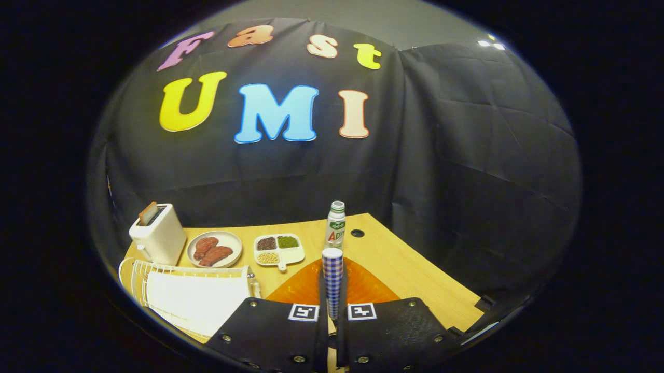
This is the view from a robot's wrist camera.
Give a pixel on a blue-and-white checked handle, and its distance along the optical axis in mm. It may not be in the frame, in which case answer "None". (332, 276), 100 millimeters
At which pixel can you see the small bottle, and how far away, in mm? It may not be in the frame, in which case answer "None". (335, 225), 435 millimeters
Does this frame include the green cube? no
